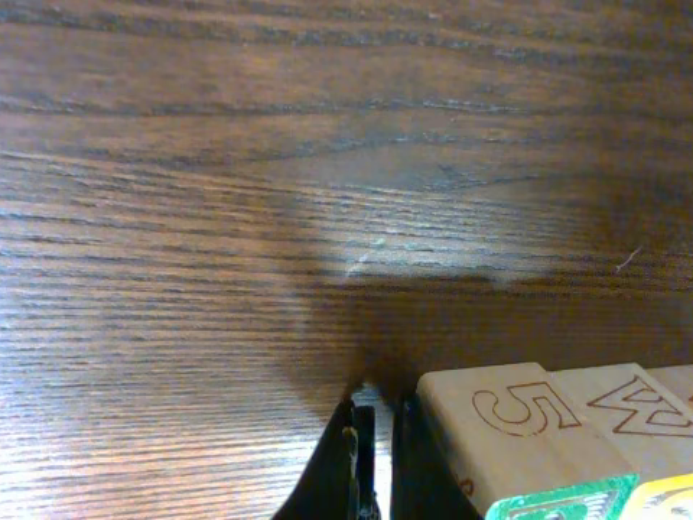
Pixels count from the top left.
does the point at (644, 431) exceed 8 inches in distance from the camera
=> no
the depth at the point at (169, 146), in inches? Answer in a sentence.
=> In this image, the depth of the point at (169, 146) is roughly 3 inches.
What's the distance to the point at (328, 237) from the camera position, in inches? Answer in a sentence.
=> In this image, the depth of the point at (328, 237) is roughly 3 inches.
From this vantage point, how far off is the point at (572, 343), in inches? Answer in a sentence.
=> Judging by eye, the point at (572, 343) is 4 inches from the camera.
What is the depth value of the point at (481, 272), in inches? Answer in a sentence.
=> In camera coordinates, the point at (481, 272) has a depth of 4 inches.
